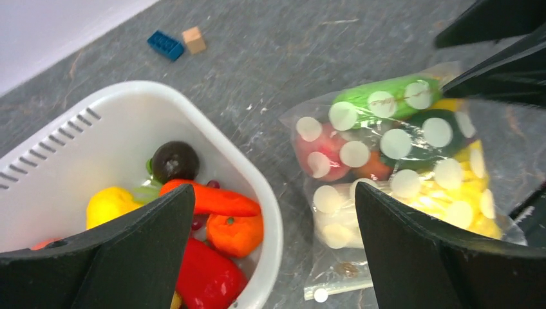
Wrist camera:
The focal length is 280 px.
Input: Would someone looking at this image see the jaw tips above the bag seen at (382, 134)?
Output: No
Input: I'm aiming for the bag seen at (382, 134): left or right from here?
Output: Right
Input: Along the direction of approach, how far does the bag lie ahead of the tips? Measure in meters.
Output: 0.108 metres
